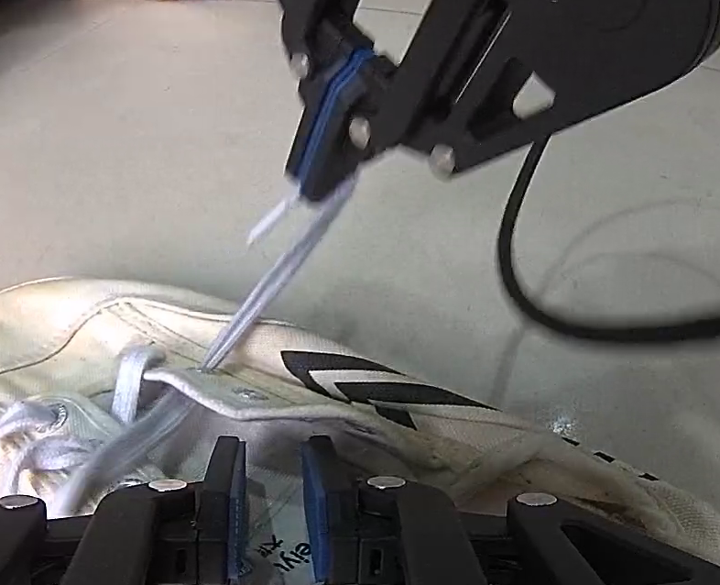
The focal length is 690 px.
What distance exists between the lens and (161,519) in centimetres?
9.7

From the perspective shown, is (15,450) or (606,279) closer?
(15,450)

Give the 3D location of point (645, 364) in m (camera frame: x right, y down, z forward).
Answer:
(0.100, 0.024, 0.224)

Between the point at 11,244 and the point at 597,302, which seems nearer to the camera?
the point at 597,302

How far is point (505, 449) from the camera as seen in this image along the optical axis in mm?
165

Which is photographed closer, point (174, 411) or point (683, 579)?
point (683, 579)

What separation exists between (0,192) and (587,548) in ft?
1.182

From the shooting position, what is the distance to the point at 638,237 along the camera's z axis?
0.270m

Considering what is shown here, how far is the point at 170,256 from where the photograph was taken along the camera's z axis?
0.286 metres

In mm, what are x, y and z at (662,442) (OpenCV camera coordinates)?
(97, 47, 200)

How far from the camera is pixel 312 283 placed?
0.871 feet

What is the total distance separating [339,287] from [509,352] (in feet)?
0.230

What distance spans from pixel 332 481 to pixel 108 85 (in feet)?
1.281

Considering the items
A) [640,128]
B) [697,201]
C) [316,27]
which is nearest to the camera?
[316,27]

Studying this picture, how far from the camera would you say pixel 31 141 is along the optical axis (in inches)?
15.13

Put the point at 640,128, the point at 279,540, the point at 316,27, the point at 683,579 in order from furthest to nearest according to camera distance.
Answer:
the point at 640,128 > the point at 316,27 > the point at 279,540 > the point at 683,579

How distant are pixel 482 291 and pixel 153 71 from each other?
0.969 feet

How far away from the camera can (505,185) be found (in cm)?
30.1

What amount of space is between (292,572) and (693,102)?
0.334 m

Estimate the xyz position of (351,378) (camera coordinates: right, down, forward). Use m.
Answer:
(-0.002, 0.023, 0.184)

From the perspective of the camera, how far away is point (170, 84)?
414 millimetres

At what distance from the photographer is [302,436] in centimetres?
16.8

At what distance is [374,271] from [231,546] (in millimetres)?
175
